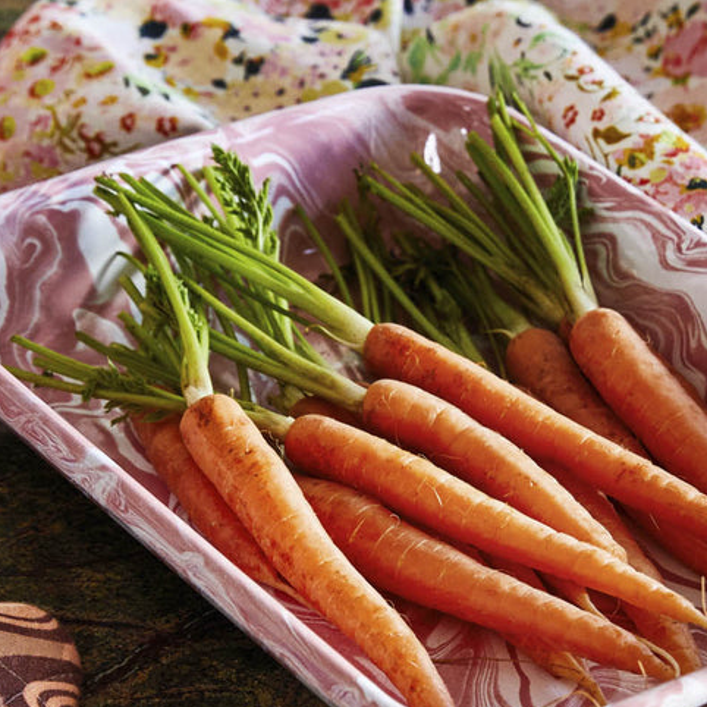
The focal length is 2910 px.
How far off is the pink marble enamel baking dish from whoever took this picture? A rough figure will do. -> 0.98 metres.
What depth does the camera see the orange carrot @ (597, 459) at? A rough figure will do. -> 0.92 metres.
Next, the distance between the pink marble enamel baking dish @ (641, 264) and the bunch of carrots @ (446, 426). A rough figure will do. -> 0.10 metres.
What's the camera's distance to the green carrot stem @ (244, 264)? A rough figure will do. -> 0.96 metres.
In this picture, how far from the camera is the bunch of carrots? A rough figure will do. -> 0.93 metres.
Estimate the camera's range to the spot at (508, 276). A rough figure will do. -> 0.99 metres.
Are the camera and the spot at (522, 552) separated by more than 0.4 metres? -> Yep.
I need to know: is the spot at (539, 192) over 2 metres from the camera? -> Nope.
